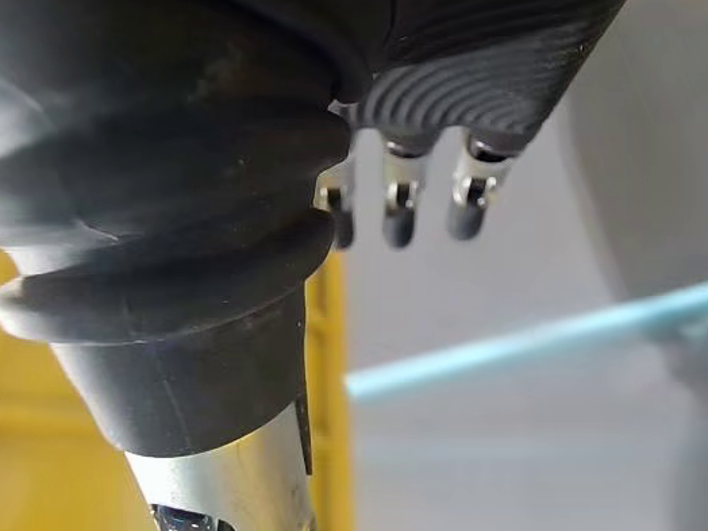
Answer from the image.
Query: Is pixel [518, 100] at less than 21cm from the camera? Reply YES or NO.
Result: YES.
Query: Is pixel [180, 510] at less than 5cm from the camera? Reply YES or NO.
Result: NO.
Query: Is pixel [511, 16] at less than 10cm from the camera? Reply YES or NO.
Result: YES.
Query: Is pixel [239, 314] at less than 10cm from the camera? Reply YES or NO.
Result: YES.
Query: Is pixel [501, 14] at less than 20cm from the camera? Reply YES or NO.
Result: YES.
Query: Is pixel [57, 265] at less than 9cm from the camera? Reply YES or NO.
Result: YES.
